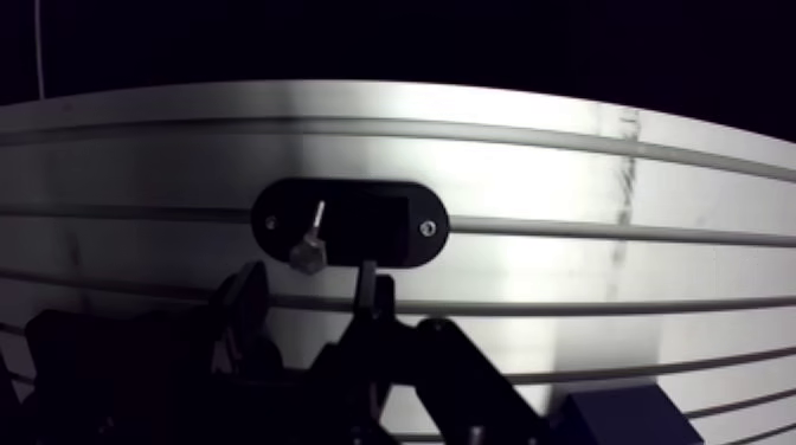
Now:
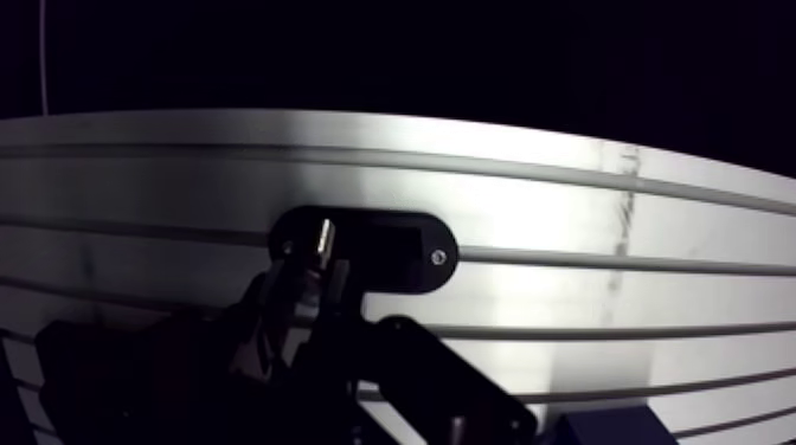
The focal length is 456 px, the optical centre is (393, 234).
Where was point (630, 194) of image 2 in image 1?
[631, 159]
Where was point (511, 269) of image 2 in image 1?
[507, 240]
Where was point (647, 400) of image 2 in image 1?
[656, 379]
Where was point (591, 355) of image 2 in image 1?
[596, 331]
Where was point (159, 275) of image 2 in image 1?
[144, 257]
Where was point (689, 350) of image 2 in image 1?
[699, 326]
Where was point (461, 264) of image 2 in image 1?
[452, 236]
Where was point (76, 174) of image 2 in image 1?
[60, 159]
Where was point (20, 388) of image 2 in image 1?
[14, 381]
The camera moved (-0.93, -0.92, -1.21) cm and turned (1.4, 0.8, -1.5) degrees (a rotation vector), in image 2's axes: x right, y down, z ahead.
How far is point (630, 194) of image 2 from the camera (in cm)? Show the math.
In image 1: (631, 159)
Lens distortion: too large to triangulate
Depth ~ 24.7 cm
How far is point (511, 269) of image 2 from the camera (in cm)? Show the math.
In image 1: (507, 240)
Lens distortion: small
Corrected for the turn = (507, 240) rotated by (-1.4, -0.8, 1.5) degrees = (500, 254)
Disparity in y = 254 - 269 = -15 px
Pixels from centre = 254 - 234 = 20 px
Depth = (focal length * move down - pixels from centre * move ahead) / disparity = (456 * (-0.92) - 20 * (-1.21)) / (-15) = (-419.52 - (-24.2)) / (-15) = -395.32 / (-15) = 26.4 cm
